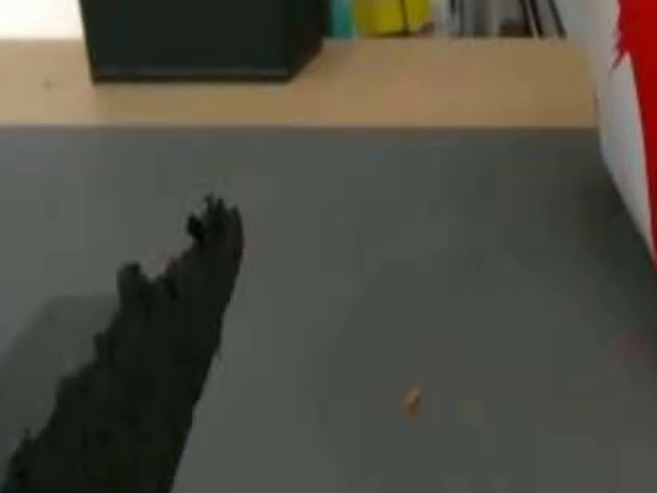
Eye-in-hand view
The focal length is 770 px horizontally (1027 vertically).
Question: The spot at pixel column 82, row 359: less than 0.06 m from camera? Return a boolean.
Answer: False

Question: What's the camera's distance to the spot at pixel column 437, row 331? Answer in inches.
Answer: Approx. 15.5 in

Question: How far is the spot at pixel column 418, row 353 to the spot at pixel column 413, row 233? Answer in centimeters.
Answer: Approx. 11.3 cm

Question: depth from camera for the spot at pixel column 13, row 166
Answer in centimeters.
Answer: Approx. 63.9 cm

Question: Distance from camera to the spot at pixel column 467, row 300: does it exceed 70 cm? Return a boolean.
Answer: False

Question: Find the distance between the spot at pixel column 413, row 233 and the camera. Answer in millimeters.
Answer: Approx. 483 mm

